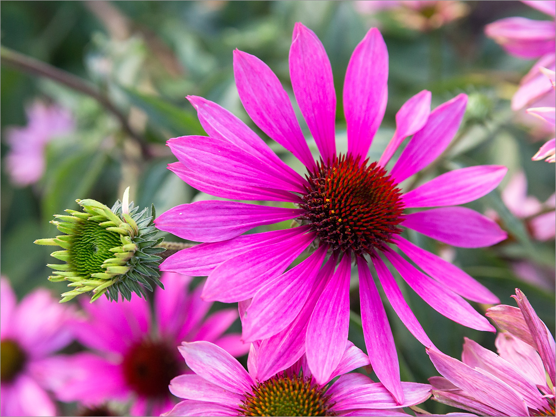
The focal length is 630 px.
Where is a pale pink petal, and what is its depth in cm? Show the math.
Pixel: (219, 219)
Opposite edges: (155, 223), (302, 212)
Size in the image = √((302 − 155)² + (223 − 212)²) = 147 px
Real size ≈ 4.0 cm
Distance = focal length × real size / size in the image = 630 × 4.0 / 147 = 17.1 cm
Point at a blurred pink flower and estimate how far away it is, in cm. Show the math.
Pixel: (34, 141)
Opposite edges: (12, 181), (55, 104)
Size in the image = √((55 − 12)² + (181 − 104)²) = 88 px
Real size ≈ 6.1 cm
Distance = focal length × real size / size in the image = 630 × 6.1 / 88 = 43.7 cm
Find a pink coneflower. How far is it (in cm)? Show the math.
Pixel: (327, 206)
Opposite edges: (191, 98), (491, 329)
Size in the image = √((491 − 191)² + (329 − 98)²) = 379 px
Real size ≈ 11.1 cm
Distance = focal length × real size / size in the image = 630 × 11.1 / 379 = 18.5 cm
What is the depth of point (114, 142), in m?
0.308
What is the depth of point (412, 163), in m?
0.201
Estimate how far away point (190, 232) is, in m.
0.165
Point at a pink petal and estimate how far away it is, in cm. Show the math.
Pixel: (221, 251)
Opposite edges: (161, 270), (307, 227)
Size in the image = √((307 − 161)² + (270 − 227)²) = 152 px
Real size ≈ 4.0 cm
Distance = focal length × real size / size in the image = 630 × 4.0 / 152 = 16.6 cm
